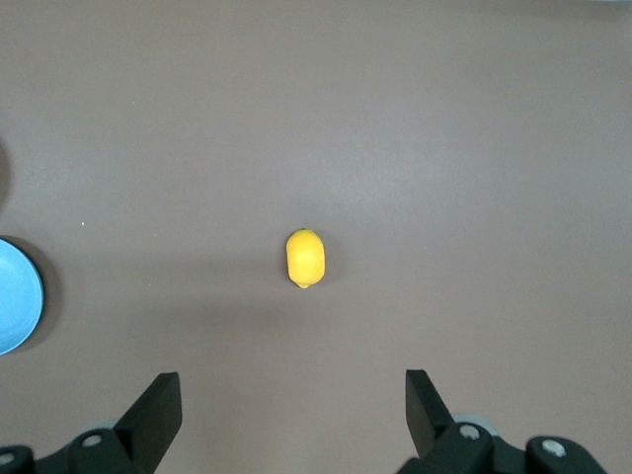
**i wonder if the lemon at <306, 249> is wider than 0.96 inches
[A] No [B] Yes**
B

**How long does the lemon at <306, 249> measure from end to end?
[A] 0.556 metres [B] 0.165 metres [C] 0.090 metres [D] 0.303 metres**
C

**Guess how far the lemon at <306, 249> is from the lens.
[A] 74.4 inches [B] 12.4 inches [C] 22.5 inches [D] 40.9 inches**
C

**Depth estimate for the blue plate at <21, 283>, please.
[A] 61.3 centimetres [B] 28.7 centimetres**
A

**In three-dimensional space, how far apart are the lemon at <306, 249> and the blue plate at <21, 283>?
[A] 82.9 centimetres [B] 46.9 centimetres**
B

